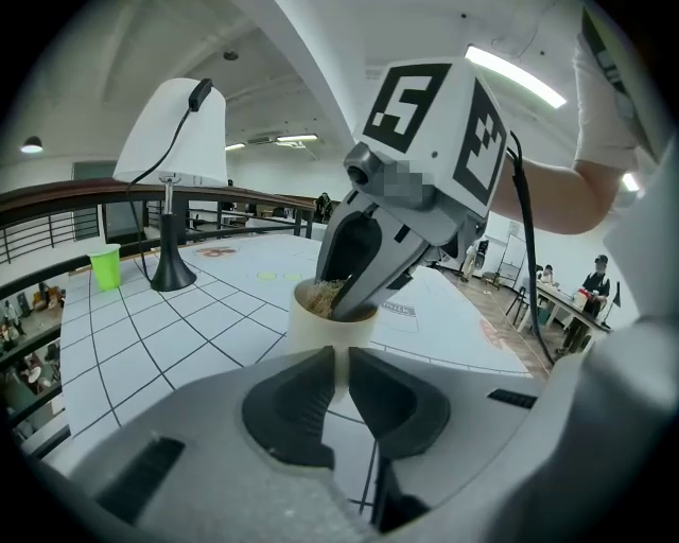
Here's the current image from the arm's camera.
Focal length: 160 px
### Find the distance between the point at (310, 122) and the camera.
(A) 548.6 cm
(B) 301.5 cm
B

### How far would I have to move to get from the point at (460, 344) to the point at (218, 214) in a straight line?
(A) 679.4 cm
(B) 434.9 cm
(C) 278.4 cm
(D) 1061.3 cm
C

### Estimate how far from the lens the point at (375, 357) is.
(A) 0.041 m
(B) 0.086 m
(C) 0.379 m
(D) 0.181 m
B

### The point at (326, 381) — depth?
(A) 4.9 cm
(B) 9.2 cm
B

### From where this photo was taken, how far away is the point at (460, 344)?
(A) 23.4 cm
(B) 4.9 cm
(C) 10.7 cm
A

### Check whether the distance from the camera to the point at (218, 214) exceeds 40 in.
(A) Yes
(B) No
A

